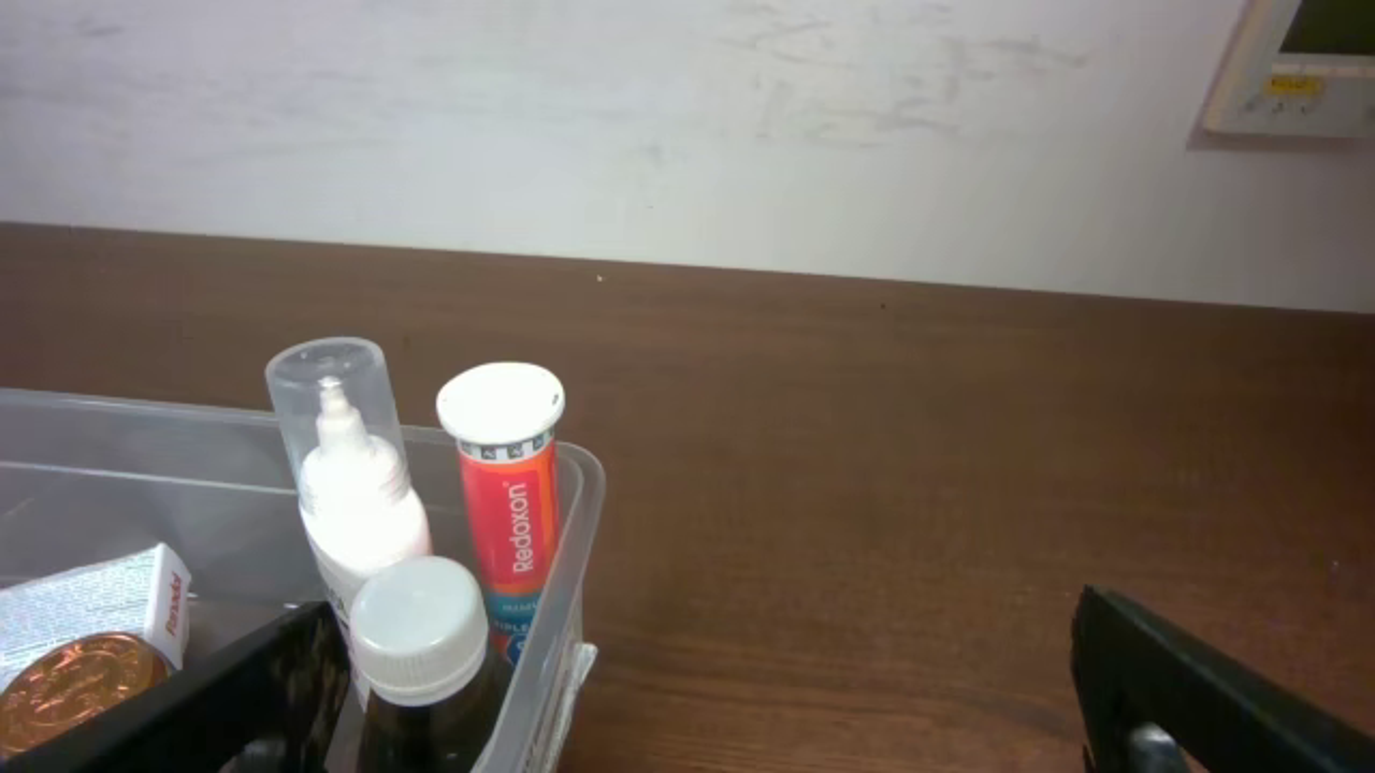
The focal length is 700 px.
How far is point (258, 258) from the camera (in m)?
0.614
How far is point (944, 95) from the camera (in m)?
0.545
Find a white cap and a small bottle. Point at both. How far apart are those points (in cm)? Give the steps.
White cap: pixel (417, 619), depth ≈ 15.9 cm
Small bottle: pixel (437, 675), depth ≈ 15.7 cm
Offset in the image plane ≈ 1.3 cm
Depth offset = 15.9 − 15.7 = 0.2 cm
Total distance = √(offset in the image plane² + depth offset²) = √(1.3² + 0.2²) = 1.3 cm
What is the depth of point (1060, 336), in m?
0.539
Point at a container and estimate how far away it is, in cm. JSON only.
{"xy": [132, 473], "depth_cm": 26.4}
